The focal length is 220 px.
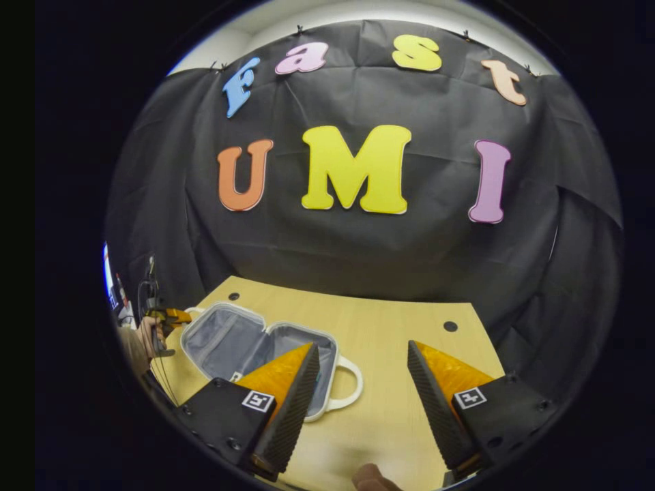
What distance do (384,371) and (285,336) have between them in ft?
0.982

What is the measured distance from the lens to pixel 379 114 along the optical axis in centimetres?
64.6

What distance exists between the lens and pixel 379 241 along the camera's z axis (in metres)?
0.770

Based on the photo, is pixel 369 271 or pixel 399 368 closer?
pixel 399 368

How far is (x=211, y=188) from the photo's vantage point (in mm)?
961

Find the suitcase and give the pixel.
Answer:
[247,344]

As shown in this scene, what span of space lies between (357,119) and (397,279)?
0.681 m

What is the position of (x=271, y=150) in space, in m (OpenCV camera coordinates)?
(-0.235, -0.434, 0.810)

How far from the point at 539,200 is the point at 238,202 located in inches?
49.35

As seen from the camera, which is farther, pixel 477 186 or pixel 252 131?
pixel 252 131

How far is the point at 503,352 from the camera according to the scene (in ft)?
2.476

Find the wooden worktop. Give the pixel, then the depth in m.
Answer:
(396, 327), 0.674 m

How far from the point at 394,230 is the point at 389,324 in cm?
37.1

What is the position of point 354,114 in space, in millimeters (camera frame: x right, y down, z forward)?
(75, -534, 669)

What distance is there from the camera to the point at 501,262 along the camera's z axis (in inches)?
26.27

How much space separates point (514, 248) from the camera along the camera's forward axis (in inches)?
25.12

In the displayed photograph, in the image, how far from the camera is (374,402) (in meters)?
0.397

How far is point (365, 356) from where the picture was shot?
22.05 inches

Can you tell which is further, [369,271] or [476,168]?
[369,271]
